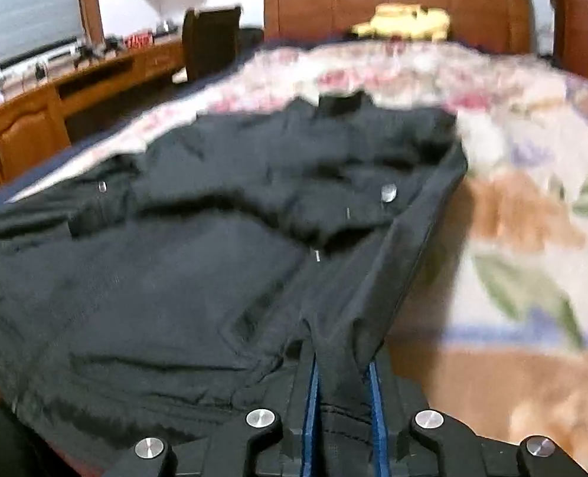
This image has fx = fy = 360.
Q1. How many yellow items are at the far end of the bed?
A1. Just one.

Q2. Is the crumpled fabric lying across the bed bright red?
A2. No, the crumpled fabric is dark, close to black or charcoal.

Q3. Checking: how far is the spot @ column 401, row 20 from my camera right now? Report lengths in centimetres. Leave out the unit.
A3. 141.6

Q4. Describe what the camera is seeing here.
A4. A dark, wrinkled piece of fabric that looks like clothing is spread over a light, colorfully patterned bedcover. Part of the gripper, with round metal screw heads, shows along the bottom edge. Wooden furniture and a yellow item are blurry in the background.

